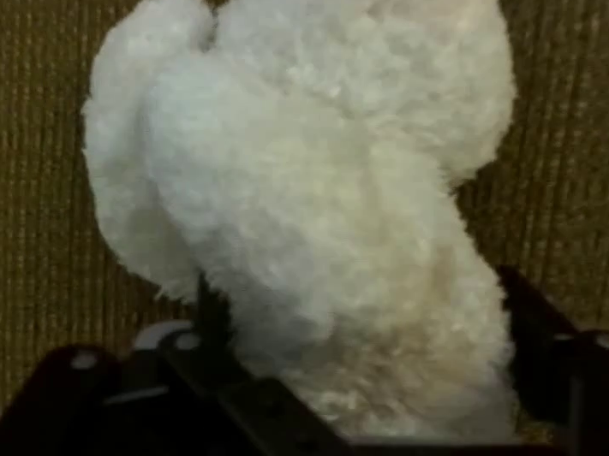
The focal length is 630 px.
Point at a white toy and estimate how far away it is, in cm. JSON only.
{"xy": [300, 204], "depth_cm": 11.3}
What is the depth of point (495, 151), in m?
0.14
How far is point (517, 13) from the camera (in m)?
0.16
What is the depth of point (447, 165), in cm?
13.8
